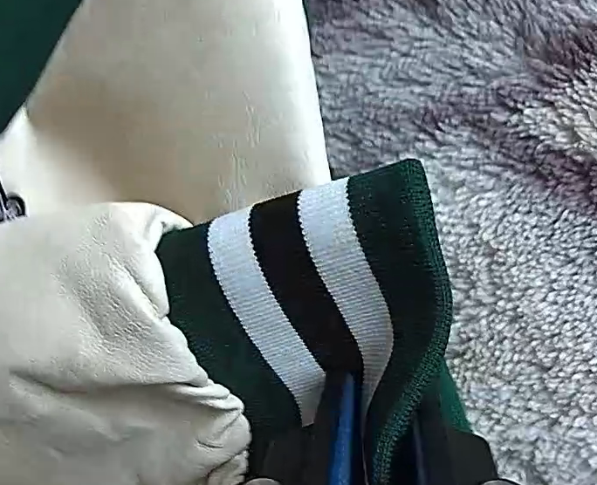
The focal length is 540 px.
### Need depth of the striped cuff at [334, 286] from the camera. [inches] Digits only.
4.3

